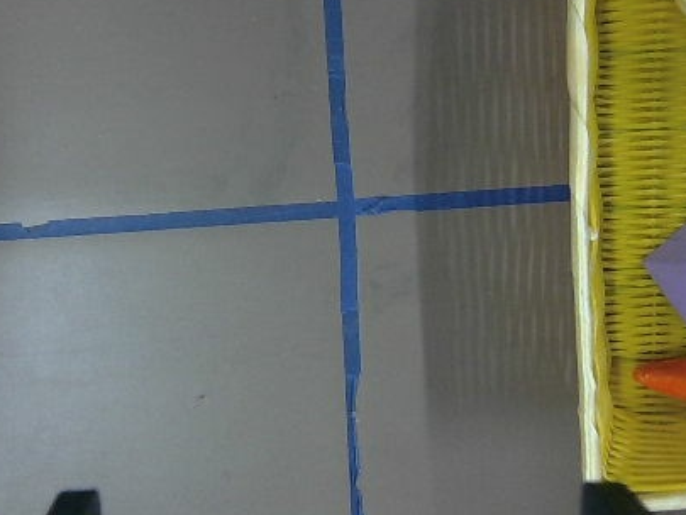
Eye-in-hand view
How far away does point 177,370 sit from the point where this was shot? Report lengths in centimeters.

47.5

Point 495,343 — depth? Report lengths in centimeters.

48.8

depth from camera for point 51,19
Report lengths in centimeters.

42.6

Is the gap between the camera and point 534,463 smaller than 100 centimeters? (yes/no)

yes

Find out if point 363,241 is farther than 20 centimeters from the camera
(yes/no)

yes

